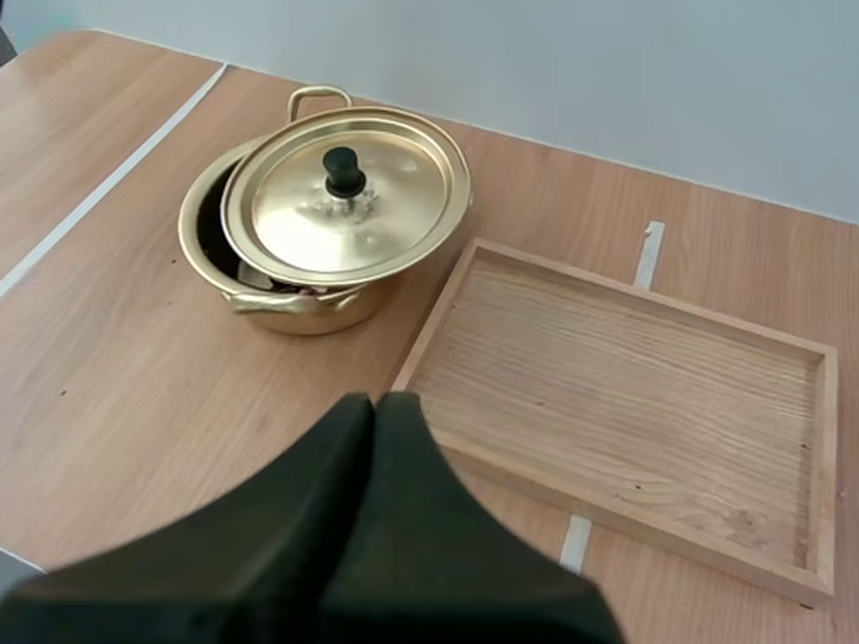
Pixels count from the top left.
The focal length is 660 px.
| longest extent of the shallow wooden tray located at [668, 420] | 26 centimetres. |
